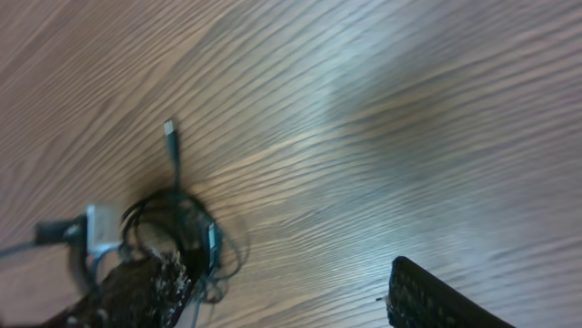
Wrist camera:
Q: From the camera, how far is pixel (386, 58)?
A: 0.229 meters
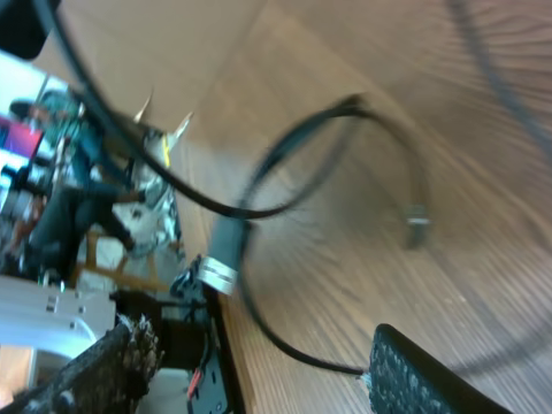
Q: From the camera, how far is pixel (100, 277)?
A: 1.875 meters
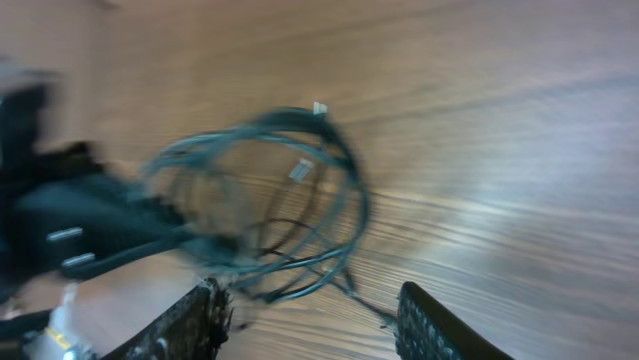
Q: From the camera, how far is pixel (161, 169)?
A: 0.636 meters
